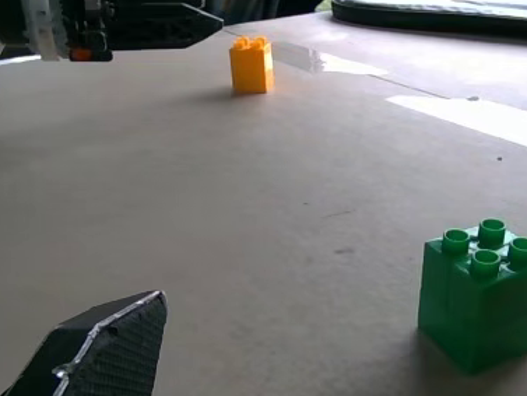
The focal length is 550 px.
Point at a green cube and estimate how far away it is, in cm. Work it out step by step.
Position in the image: (487, 294)
Endpoints: (478, 371), (492, 220)
Apparent size = sqrt((492 - 478)**2 + (371 - 220)**2) = 152 px
Actual size ~ 5.2 cm
Depth = focal length * actual size / apparent size = 550 * 5.2 / 152 = 18.8 cm
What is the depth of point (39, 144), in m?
0.384
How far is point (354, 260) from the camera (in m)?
0.252
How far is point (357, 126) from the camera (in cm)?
39.5
